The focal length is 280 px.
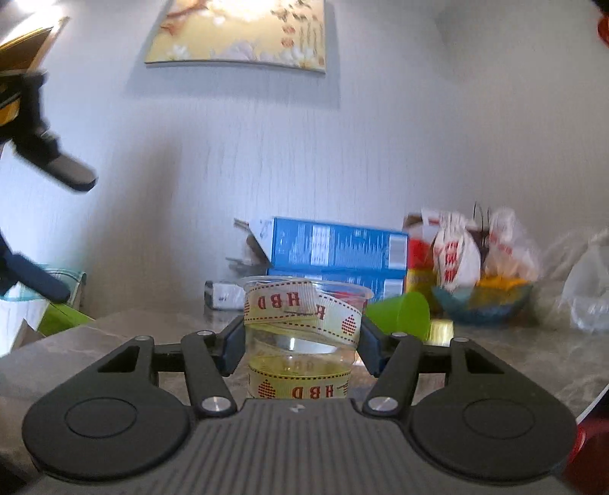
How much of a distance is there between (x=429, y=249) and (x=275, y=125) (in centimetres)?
61.9

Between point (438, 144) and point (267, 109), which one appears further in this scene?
point (438, 144)

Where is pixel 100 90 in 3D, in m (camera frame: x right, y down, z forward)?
(-0.774, -0.634, 0.740)

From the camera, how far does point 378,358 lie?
100mm

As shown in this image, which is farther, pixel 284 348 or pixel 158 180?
pixel 158 180

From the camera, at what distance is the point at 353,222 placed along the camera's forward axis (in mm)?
902

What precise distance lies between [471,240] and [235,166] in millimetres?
691

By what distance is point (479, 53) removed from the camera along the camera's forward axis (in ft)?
2.868

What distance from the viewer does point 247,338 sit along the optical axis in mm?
125

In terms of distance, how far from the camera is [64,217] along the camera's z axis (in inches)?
27.46

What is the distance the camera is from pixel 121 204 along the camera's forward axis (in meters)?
0.749

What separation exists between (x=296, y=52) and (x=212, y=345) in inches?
44.50

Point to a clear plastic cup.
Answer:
(301, 335)

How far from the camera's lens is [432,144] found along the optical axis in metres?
0.999

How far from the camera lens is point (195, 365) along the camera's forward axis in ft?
0.244

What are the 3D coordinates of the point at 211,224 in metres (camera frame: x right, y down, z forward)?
(-0.270, -0.096, 0.807)

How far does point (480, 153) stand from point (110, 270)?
1453mm
